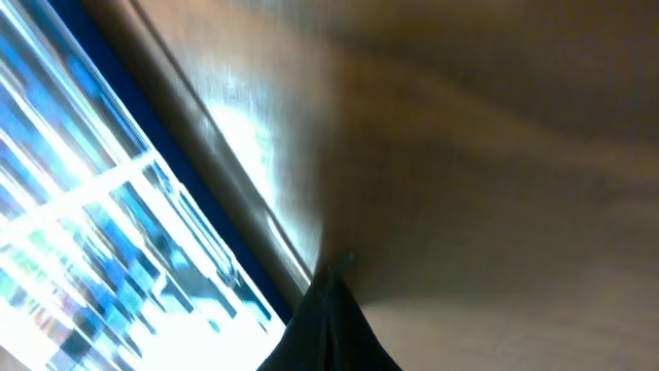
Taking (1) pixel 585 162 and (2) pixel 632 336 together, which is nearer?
(1) pixel 585 162

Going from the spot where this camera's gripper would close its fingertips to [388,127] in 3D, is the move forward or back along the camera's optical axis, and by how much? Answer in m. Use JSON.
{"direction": "back", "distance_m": 0.021}

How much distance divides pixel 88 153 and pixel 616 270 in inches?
5.47

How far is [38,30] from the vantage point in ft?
0.234

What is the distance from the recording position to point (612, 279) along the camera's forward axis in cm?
8.8

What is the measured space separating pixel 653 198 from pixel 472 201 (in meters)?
0.041

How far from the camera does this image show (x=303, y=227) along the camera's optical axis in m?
0.087

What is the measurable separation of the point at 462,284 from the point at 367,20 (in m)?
0.072

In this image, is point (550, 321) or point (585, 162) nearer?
point (585, 162)

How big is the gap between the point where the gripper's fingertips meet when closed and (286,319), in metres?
0.016

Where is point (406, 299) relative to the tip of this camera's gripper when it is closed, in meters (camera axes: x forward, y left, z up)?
(0.000, -0.023, 0.002)

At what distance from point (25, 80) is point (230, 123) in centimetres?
4.8

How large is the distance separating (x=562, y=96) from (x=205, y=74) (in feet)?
0.247

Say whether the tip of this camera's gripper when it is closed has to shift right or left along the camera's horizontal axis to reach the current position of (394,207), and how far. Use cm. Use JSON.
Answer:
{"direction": "right", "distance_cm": 1.7}

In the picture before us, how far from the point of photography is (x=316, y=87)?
7.1 cm

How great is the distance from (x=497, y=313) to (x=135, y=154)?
4.22 inches

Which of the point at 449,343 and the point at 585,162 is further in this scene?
the point at 449,343

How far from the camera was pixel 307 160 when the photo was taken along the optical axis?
7.9 cm

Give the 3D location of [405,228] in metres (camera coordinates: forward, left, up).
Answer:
(0.085, -0.020, -0.011)

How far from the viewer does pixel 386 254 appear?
89mm

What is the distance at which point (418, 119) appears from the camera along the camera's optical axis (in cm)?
7.3

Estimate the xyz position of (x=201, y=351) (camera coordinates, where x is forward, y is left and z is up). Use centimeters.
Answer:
(11.3, 4.3, -5.7)

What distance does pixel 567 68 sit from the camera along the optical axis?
2.61 inches

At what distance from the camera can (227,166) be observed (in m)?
0.081

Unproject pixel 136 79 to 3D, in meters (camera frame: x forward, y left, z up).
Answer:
(0.074, 0.042, 0.023)
